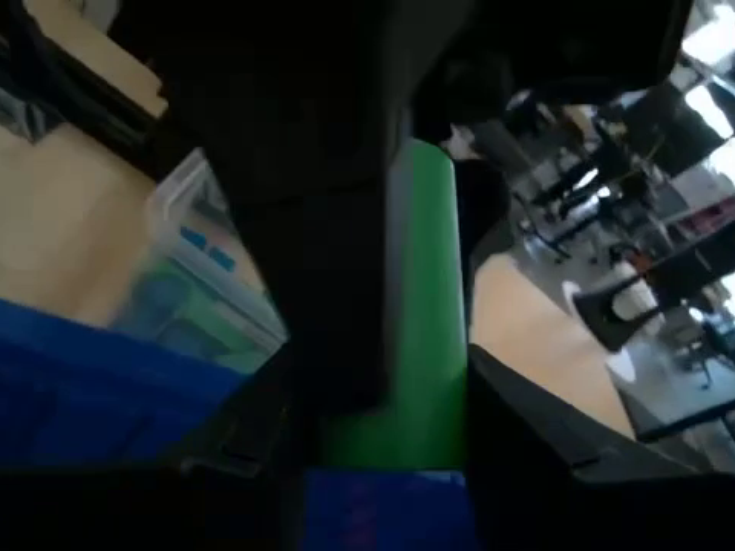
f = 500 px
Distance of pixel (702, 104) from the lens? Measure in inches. 159.8
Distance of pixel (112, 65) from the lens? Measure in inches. 22.7
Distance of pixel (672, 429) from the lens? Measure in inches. 101.8
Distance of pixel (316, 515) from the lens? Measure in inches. 11.0
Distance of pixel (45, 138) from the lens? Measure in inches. 17.8
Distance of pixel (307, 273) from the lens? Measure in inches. 2.9
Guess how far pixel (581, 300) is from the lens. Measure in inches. 67.7
